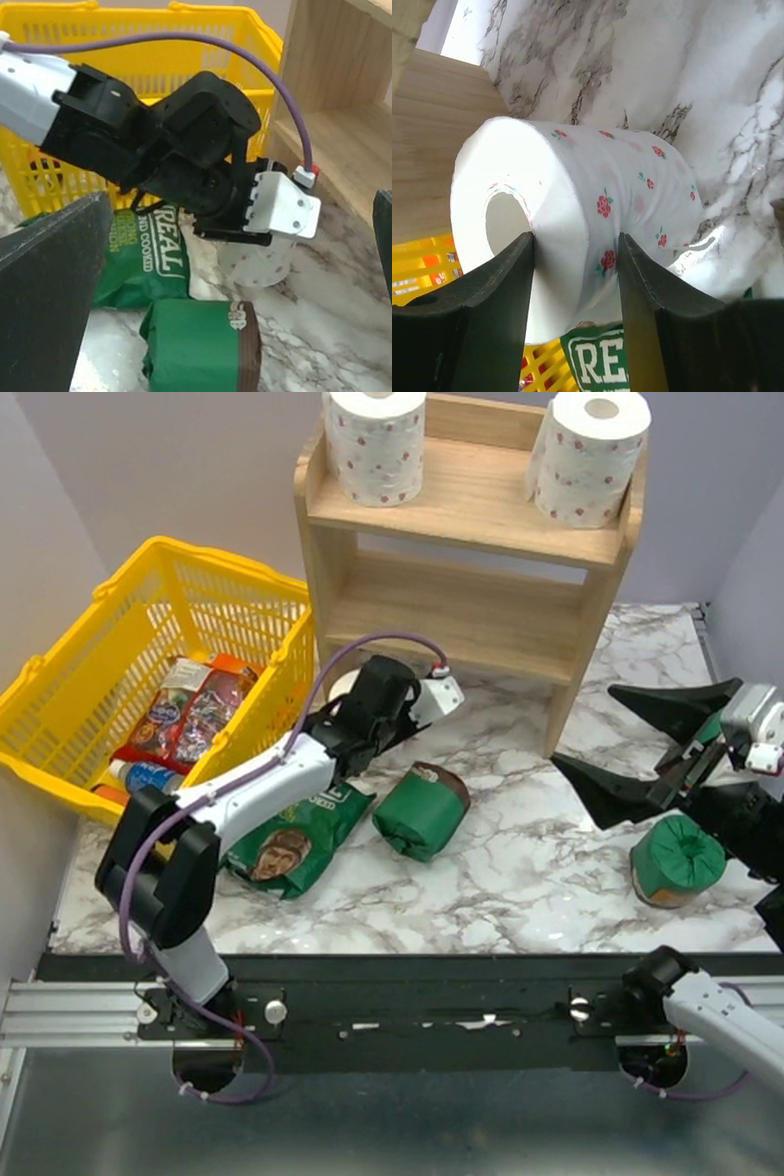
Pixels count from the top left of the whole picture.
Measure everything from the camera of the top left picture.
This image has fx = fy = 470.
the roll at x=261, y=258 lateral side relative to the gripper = Right
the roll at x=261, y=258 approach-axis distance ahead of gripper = 167 mm
